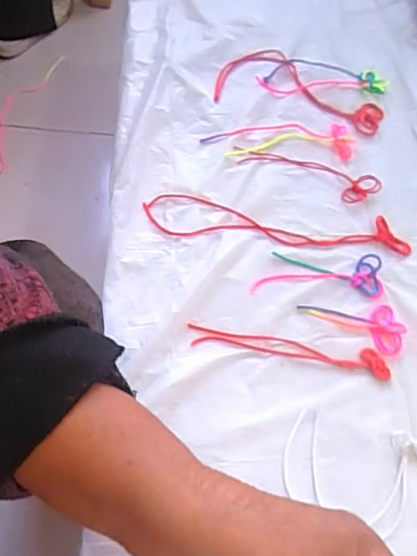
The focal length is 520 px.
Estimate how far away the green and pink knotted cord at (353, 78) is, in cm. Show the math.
Edge pixels: (259, 80), (387, 82)
Real size ≈ 12.6 cm
Size in pixels = √((387 - 259)² + (82 - 80)²) = 128 px
Distance = focal length · real size / size in pixels = 520 · 12.6 / 128 = 51.2 cm
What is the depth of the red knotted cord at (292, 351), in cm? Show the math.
Edge pixels: (189, 329), (389, 367)
Real size ≈ 15.1 cm
Size in pixels = √((389 - 189)² + (367 - 329)²) = 204 px
Distance = focal length · real size / size in pixels = 520 · 15.1 / 204 = 38.5 cm
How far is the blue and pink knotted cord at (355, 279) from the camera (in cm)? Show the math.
Edge pixels: (250, 288), (383, 290)
Real size ≈ 10.5 cm
Size in pixels = √((383 - 250)² + (290 - 288)²) = 133 px
Distance = focal length · real size / size in pixels = 520 · 10.5 / 133 = 41.1 cm
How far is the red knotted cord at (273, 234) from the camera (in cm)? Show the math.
Edge pixels: (147, 219), (407, 242)
Real size ≈ 21.7 cm
Size in pixels = √((407 - 147)² + (242 - 219)²) = 261 px
Distance = focal length · real size / size in pixels = 520 · 21.7 / 261 = 43.2 cm
